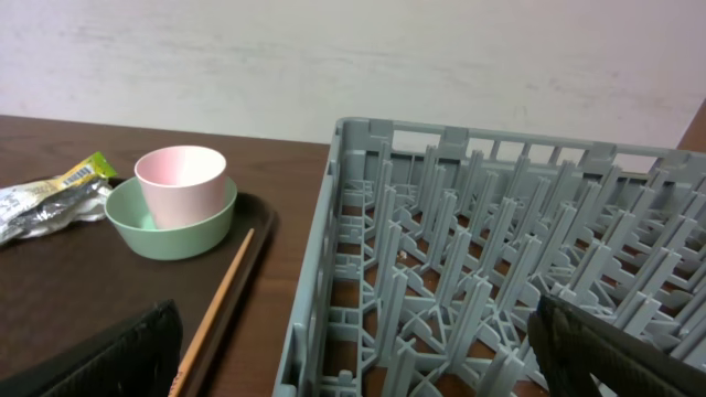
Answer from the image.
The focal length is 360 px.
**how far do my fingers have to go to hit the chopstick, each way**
left by 4.4 inches, down by 5.3 inches, forward by 4.6 inches

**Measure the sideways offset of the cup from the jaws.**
left by 6.6 inches

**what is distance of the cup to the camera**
13.7 inches

